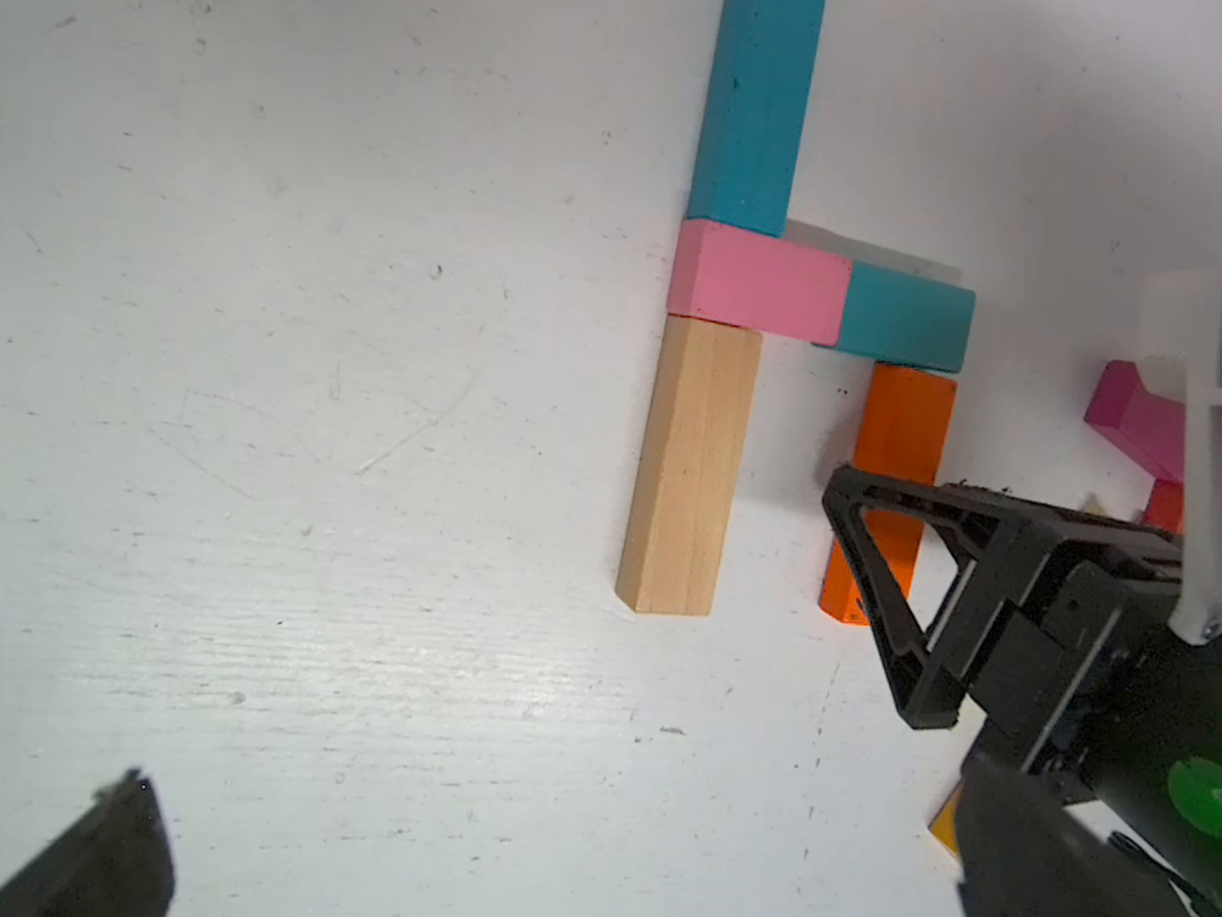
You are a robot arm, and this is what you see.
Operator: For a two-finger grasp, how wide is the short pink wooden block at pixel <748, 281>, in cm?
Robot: 2.8 cm
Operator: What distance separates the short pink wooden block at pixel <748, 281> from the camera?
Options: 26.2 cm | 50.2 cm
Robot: 26.2 cm
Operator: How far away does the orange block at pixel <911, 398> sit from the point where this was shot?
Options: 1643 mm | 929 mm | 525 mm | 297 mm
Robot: 297 mm
